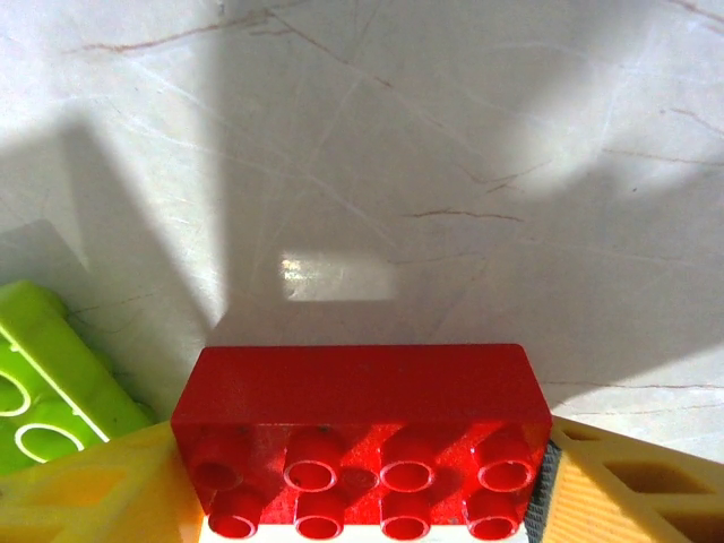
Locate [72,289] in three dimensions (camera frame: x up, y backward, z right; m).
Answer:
(-0.003, -0.083, -0.053)

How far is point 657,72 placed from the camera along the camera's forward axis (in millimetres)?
61

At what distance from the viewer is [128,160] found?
0.069 metres

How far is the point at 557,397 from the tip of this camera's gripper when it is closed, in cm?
4.3

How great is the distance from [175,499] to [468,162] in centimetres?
7.2

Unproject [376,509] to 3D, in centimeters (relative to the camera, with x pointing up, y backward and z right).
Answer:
(-4.5, -8.4, 0.4)

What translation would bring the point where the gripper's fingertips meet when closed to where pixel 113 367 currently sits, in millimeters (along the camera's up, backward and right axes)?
(15, 0, -53)

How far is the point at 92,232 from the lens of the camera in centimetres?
7.6

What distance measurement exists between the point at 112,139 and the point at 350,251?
4.1 cm

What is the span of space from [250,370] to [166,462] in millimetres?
20

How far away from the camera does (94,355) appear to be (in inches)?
3.39

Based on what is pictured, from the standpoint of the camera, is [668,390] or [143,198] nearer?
[143,198]

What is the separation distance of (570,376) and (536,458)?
0.022m

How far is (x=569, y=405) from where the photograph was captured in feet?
0.317

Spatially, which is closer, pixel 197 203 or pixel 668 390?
pixel 197 203

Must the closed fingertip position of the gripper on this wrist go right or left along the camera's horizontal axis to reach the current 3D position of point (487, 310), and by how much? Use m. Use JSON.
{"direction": "right", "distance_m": 0.023}

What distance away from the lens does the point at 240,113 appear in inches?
2.57

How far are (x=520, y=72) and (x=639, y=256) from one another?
39 mm

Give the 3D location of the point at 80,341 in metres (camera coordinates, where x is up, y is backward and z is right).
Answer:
(-0.013, -0.084, -0.053)

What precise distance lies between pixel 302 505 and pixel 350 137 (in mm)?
65

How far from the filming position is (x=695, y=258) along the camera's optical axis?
7.7 centimetres

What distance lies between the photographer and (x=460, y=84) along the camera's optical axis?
0.205 ft

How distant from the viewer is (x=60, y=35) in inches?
2.37
